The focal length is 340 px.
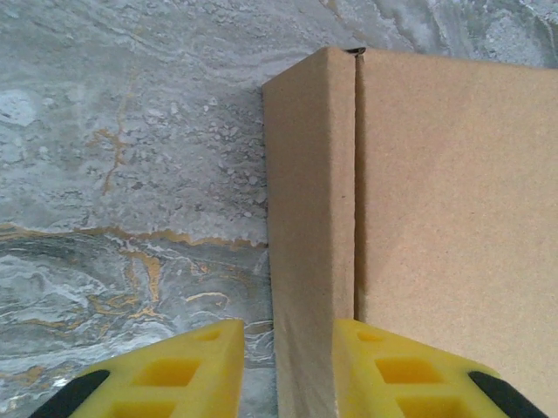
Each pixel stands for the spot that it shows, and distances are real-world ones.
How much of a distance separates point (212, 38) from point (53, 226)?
0.081 m

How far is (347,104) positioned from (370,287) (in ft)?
0.170

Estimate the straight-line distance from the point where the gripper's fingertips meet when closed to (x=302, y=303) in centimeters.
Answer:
2.4

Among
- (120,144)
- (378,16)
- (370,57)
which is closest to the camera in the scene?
(370,57)

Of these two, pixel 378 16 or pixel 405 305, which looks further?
pixel 378 16

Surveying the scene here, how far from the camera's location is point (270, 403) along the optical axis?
0.500ft

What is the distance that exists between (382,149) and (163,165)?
73mm

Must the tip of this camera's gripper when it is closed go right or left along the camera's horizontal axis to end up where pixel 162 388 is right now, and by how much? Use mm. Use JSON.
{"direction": "left", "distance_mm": 22}

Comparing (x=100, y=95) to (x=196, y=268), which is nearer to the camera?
(x=100, y=95)

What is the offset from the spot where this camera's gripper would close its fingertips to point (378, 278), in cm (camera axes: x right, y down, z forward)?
(2.7, -1.5, 0.7)

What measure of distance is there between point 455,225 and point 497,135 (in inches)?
1.26

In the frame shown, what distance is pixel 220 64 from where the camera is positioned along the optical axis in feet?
0.396

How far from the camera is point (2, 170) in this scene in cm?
9.9

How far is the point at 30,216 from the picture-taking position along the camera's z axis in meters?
0.103

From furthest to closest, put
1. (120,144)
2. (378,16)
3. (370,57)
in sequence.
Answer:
(378,16), (120,144), (370,57)

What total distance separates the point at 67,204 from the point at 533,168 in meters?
0.156

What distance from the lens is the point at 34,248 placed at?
0.105m

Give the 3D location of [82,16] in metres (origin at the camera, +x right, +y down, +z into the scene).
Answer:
(-0.060, -0.058, 0.101)

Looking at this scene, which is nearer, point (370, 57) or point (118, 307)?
point (370, 57)

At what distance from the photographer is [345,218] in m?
0.094

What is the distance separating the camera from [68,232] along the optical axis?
0.356 ft

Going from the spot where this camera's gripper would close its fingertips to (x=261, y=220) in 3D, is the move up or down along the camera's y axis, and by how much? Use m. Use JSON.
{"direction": "up", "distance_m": 0.031}

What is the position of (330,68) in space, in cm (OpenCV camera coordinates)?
(1.2, -3.6, 8.8)

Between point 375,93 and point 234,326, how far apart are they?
0.070 metres

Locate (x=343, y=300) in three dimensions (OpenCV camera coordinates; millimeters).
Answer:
(17, 26, 97)

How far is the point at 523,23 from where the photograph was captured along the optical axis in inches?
7.33

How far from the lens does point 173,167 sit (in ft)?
0.391
